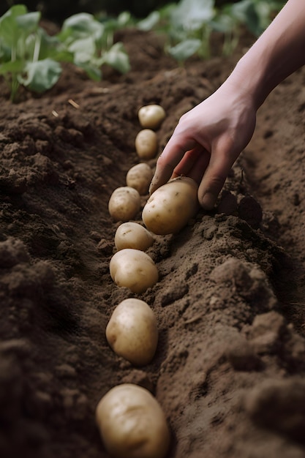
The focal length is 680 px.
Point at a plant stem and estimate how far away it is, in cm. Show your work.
Pixel: (36, 47)
Opposite edges: (35, 61), (38, 33)
Apparent size = √((38 − 35)² + (61 − 33)²) = 28 px
Real size ≈ 5.9 cm
Depth = focal length × real size ÷ apparent size = 680 × 5.9 ÷ 28 = 143.3 cm
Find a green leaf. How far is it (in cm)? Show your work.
Pixel: (81, 27)
Opposite edges: (61, 28), (103, 26)
Apparent size = √((103 − 61)² + (28 − 26)²) = 42 px
Real size ≈ 9.4 cm
Depth = focal length × real size ÷ apparent size = 680 × 9.4 ÷ 42 = 152.2 cm
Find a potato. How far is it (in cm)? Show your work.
Pixel: (133, 331)
Opposite edges: (128, 298), (139, 365)
Apparent size = √((139 − 128)² + (365 − 298)²) = 68 px
Real size ≈ 8.5 cm
Depth = focal length × real size ÷ apparent size = 680 × 8.5 ÷ 68 = 85.0 cm
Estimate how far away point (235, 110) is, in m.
0.93
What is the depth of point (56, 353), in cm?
82.7
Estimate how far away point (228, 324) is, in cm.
83.8
